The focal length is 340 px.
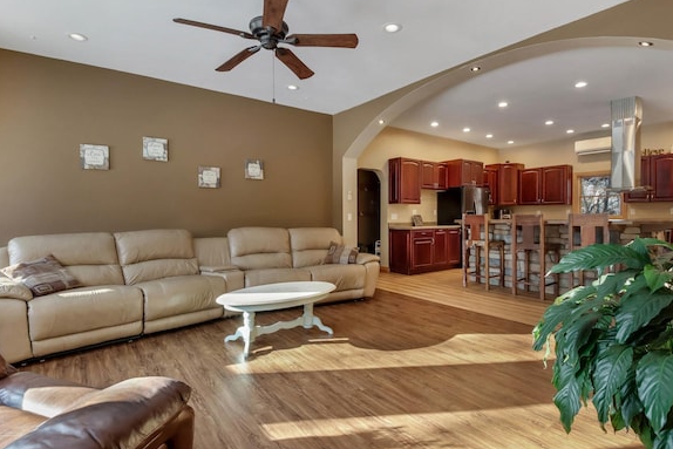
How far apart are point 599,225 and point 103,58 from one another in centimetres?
607

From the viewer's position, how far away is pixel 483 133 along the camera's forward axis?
7371 mm

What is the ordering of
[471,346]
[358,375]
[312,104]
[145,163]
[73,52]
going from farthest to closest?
[312,104] → [145,163] → [73,52] → [471,346] → [358,375]

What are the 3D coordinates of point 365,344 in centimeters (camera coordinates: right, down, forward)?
(26, 109, 311)

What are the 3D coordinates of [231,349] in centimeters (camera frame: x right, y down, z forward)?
(-93, 111, 302)

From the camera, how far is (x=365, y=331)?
11.3 feet

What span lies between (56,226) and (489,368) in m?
4.58

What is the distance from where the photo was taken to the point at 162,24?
3085 mm

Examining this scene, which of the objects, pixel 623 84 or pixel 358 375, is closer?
pixel 358 375

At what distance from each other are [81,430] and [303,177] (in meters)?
5.16

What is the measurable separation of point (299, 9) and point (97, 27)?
1.90 m

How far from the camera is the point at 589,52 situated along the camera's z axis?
3705 millimetres

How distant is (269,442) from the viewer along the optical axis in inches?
69.3

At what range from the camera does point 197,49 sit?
3.59 meters

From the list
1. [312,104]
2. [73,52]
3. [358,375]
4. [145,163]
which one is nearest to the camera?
[358,375]

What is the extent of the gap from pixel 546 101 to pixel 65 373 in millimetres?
6729

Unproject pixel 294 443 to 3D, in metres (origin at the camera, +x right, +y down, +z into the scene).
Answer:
(-0.21, 1.12, 1.75)

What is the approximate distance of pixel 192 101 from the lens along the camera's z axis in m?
4.66

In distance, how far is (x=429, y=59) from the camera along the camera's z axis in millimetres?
3788

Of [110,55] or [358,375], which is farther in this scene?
[110,55]

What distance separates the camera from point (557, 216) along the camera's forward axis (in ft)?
26.6

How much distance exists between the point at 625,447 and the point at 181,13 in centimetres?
420

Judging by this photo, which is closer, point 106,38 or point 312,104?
point 106,38
